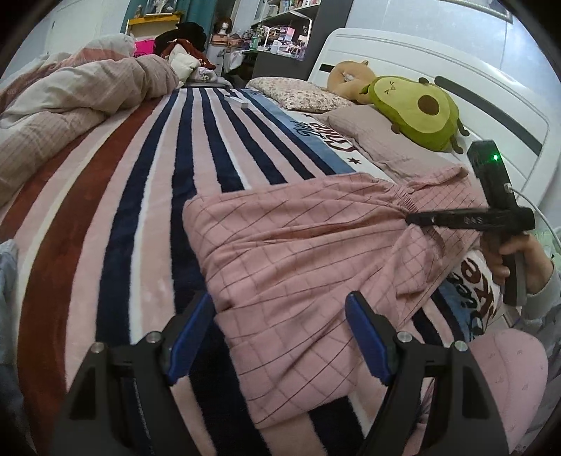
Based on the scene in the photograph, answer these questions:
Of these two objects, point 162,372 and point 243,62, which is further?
point 243,62

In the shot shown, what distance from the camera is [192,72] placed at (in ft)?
4.223

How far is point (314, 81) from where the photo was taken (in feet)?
3.866

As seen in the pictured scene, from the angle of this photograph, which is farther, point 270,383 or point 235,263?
point 235,263

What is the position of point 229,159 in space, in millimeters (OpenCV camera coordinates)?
(-86, -134, 350)

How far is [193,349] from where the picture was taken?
0.080 metres

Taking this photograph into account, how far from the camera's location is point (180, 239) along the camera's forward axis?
19.7 cm

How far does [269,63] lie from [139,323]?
1527mm

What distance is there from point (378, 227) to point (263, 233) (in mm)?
122

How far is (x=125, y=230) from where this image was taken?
0.606 feet

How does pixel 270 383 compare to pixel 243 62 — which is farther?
pixel 243 62

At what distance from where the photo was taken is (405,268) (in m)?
0.183

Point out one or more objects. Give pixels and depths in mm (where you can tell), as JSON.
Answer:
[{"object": "crumpled beige duvet", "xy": [70, 95]}, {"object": "pink cushion", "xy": [508, 379]}, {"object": "striped blanket", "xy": [140, 196], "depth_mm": 228}, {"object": "avocado plush", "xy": [417, 112], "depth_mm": 528}, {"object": "white headboard", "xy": [456, 74]}]

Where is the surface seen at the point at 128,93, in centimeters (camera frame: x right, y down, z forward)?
(-46.4, -44.1, 42.9)

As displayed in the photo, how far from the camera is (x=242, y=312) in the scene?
0.119 meters

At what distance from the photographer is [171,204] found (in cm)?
23.2

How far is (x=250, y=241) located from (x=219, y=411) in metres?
0.120

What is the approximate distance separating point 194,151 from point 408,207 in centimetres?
35.9
